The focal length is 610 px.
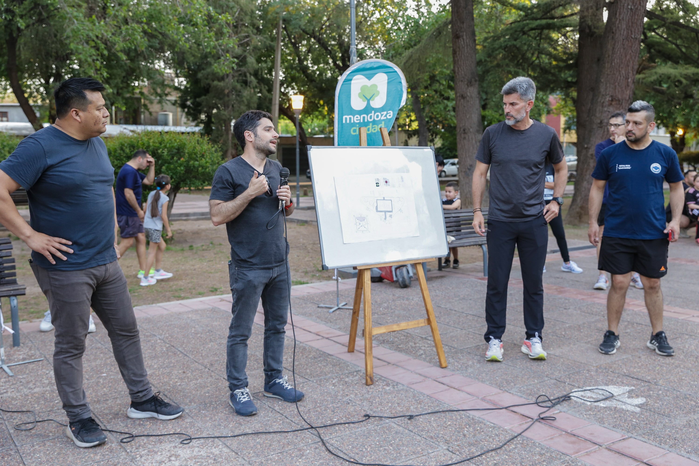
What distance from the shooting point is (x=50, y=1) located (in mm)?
12938

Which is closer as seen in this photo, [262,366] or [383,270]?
[262,366]

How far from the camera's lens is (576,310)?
6273mm

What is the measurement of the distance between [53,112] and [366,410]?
18.9 metres

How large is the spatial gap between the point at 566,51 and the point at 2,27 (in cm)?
1500

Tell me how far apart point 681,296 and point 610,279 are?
100 cm

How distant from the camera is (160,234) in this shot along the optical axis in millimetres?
8320

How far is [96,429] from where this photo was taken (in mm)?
3322

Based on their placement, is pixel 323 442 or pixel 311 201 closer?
pixel 323 442

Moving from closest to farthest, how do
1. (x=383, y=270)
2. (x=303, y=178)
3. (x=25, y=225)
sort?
1. (x=25, y=225)
2. (x=383, y=270)
3. (x=303, y=178)

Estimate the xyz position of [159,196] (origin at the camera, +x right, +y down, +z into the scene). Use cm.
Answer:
(-264, -52, 852)

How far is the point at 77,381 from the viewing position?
11.0 feet

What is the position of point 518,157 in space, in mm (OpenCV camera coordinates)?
(1266, -566, 4574)

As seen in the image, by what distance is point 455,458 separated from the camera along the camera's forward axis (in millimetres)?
3113

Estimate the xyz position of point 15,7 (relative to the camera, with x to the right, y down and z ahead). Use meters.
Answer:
(-7.84, -5.30, 14.37)

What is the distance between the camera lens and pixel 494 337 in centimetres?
473

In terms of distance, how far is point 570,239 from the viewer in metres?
11.8

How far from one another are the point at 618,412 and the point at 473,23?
10060 millimetres

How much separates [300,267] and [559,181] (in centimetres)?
531

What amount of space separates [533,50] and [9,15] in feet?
42.1

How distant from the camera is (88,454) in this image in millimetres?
3221

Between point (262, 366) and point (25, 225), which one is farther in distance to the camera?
point (262, 366)

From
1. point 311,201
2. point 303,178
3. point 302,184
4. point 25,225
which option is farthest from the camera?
point 303,178
